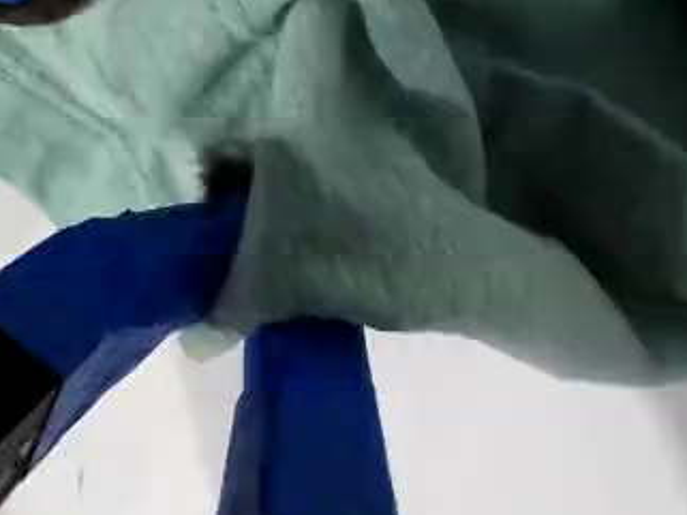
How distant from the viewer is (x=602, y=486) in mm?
276

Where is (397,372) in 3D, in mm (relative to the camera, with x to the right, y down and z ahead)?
(16, 34, 305)

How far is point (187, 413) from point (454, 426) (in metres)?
0.11

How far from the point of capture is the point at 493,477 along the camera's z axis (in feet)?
0.96

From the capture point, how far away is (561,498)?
282 mm

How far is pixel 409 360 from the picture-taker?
30.2 centimetres

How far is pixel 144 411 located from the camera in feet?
1.23

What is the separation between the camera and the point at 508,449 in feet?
0.95

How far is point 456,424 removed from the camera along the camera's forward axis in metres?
0.30

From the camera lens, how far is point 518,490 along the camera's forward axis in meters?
0.29

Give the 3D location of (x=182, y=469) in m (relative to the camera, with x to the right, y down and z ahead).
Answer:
(-0.057, 0.076, 0.367)

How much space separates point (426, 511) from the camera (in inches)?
12.06

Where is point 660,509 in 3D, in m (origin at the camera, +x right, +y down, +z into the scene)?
(0.079, 0.064, 0.269)
